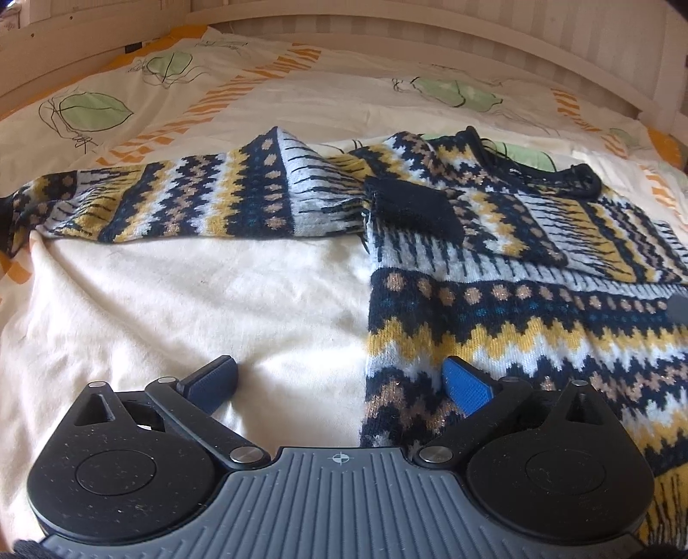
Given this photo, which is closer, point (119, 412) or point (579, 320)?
point (119, 412)

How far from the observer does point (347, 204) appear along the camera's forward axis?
19.6cm

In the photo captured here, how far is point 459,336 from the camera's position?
14.1 cm

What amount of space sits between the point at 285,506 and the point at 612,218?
0.367 m

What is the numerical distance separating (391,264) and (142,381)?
0.135 metres

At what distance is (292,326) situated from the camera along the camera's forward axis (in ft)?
0.473

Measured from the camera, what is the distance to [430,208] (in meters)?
0.208

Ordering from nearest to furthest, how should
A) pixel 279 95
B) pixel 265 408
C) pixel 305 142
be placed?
1. pixel 265 408
2. pixel 305 142
3. pixel 279 95

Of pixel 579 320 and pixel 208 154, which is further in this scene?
pixel 208 154

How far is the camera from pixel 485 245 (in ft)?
0.613

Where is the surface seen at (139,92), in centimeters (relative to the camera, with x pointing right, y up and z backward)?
(-38.1, 37.0, -43.5)

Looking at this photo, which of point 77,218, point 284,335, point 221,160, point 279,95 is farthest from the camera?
point 279,95

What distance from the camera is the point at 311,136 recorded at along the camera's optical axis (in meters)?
0.321

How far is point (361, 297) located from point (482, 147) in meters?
0.254

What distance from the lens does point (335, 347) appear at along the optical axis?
13.8 centimetres

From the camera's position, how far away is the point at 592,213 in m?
0.243

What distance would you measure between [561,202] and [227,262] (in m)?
0.297

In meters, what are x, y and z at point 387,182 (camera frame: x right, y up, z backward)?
(0.034, 0.075, -0.222)

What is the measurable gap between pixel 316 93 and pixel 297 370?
19.24 inches

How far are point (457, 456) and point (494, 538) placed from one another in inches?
0.93

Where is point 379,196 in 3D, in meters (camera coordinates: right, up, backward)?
(0.025, 0.058, -0.198)

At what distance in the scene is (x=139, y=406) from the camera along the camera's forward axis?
0.078 meters
